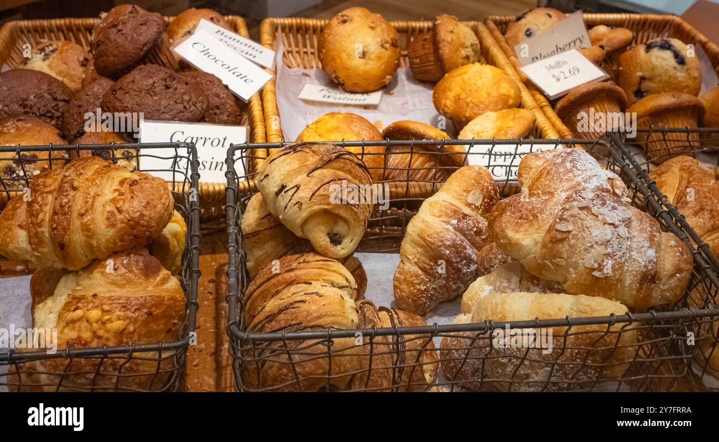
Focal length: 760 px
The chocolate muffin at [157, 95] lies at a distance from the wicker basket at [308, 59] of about 26.8 centimetres.
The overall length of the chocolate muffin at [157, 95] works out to 9.8 centimetres.
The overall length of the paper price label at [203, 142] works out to 9.7 centimetres.
